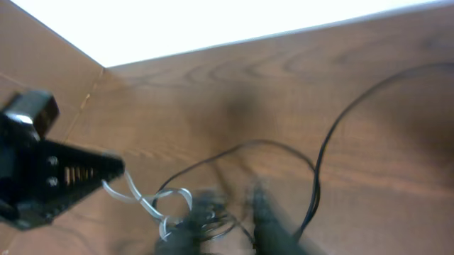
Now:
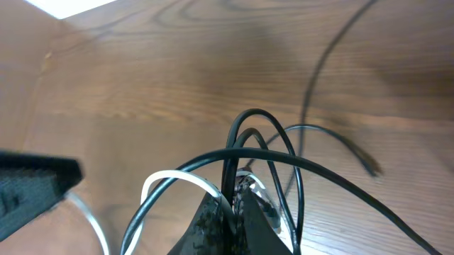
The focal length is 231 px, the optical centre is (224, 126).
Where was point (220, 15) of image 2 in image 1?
[243, 79]
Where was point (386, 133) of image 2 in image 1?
[383, 192]
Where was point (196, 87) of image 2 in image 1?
[217, 136]
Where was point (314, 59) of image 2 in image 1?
[320, 123]
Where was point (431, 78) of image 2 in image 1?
[419, 148]
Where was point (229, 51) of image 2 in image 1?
[248, 109]
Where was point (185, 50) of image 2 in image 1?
[210, 104]
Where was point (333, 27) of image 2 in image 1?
[336, 98]
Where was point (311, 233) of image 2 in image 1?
out of view
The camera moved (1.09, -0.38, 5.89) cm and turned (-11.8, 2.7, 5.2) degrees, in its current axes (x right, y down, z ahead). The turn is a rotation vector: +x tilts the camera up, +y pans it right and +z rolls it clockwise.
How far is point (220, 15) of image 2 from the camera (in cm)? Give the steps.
Same point in image 1: (243, 79)
Lens distortion: small
Without the rotation = (243, 79) rotated by (11.8, -2.7, -5.2) degrees = (226, 26)
Disparity in y = 26 - 15 = 11 px
Pixels from centre = 26 - 126 = -100 px
Depth = (focal length · move down - pixels from centre · move ahead) / disparity = (231 · (-0.38) - (-100) · 5.89) / 11 = (-87.78 - (-589)) / 11 = 501.22 / 11 = 45.6 cm
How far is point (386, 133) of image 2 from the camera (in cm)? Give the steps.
Same point in image 1: (383, 192)
Lens distortion: small
Without the rotation = (383, 192) rotated by (11.8, -2.7, -5.2) degrees = (366, 128)
Disparity in x = 366 - 386 = -20 px
Pixels from centre = 366 - 224 = 142 px
Depth = (focal length · move right - pixels from centre · move ahead) / disparity = (231 · 1.09 - 142 · 5.89) / (-20) = (251.79 - 836.38) / (-20) = -584.59 / (-20) = 29.2 cm
